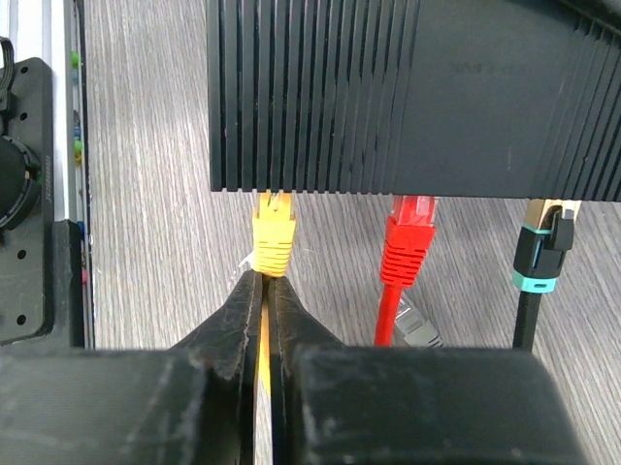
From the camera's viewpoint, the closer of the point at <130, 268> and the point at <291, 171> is the point at <291, 171>.
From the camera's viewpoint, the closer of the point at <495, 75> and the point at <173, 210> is the point at <495, 75>.
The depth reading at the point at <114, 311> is 232 mm.
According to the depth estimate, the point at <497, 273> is 211 mm from the camera.
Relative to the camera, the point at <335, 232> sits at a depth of 228 mm.
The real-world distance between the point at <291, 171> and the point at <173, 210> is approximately 155 mm.
